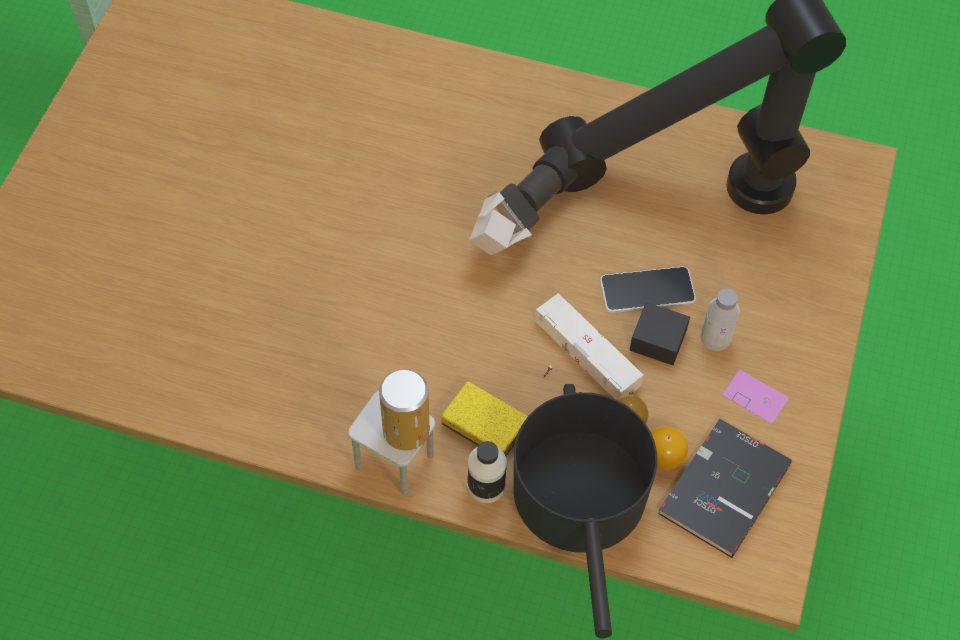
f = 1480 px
**Question:** i need the depth for the bottle near (x=720, y=320)
[centimeters] Reply in plain English.
**Answer:** I'd estimate 220 centimeters.

**Question:** Report the depth value at the book near (x=725, y=487). [centimeters] Reply in plain English.
**Answer:** Approximately 214 centimeters.

**Question:** what is distance of the surface at (x=838, y=45) to the camera
[centimeters] Reply in plain English.
**Answer:** Depth: 209 centimeters.

**Question:** Between the surface at (x=552, y=337) and the can near (x=404, y=409), which is at greater depth? Reply in plain English.
**Answer:** The surface at (x=552, y=337) is the farther one.

**Question:** Taking 530 centimeters as the threshold, is the surface at (x=503, y=451) beyond it from the camera?
**Answer:** no

**Question:** What depth does the camera see the box near (x=659, y=333) at? [centimeters] Reply in plain English.
**Answer:** Looks like 224 centimeters.

**Question:** Who's closer to the camera, the surface at (x=893, y=451) or the surface at (x=215, y=194)? Reply in plain English.
**Answer:** Looks like the surface at (x=215, y=194).

**Question:** How far away does the surface at (x=531, y=515) sit from the point where this was shot? [centimeters] Reply in plain English.
**Answer:** Its depth is about 207 centimeters.

